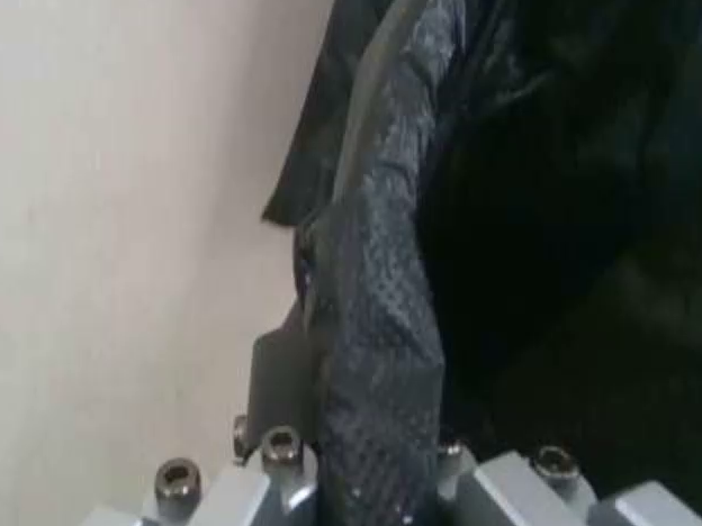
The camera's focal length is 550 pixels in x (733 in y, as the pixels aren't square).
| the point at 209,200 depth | 39.5cm |
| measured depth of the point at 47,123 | 33.9cm |
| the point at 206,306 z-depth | 43.3cm |
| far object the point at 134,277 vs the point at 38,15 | the point at 134,277 |
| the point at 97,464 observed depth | 45.7cm |
